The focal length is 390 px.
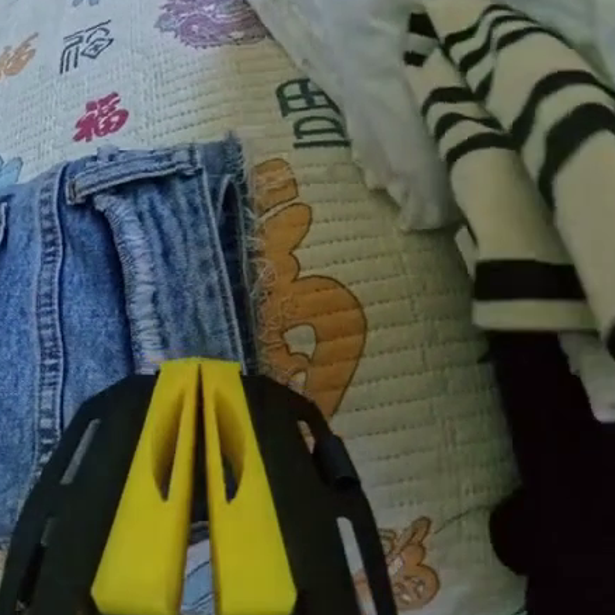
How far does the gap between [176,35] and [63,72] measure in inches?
4.90

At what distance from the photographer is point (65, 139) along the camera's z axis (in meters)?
0.297

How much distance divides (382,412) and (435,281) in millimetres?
91

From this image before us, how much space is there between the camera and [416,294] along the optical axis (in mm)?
256

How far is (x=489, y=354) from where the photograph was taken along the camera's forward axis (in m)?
0.247

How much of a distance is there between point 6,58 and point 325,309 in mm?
498

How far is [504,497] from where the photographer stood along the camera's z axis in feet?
0.731

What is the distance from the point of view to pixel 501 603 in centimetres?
21.5

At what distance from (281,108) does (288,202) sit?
0.089 metres

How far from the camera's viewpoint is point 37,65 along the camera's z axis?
1.098 feet

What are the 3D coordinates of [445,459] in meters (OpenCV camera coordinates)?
(0.089, 0.088, 0.228)

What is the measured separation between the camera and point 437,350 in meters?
0.246

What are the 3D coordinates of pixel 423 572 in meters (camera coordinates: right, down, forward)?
(0.084, 0.160, 0.214)

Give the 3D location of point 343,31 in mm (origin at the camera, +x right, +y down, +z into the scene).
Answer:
(29, -154, 199)

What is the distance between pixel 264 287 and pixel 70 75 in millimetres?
316

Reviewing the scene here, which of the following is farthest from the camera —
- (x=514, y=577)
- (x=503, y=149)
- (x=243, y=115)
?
(x=243, y=115)

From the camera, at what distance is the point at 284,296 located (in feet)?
0.827

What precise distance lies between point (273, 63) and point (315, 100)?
5.6 cm

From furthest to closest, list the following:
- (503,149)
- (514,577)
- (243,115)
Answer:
(243,115)
(514,577)
(503,149)

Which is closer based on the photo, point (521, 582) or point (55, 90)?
point (521, 582)

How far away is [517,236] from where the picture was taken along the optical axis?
0.477 feet

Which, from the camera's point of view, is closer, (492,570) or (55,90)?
(492,570)

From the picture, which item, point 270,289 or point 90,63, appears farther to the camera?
point 90,63
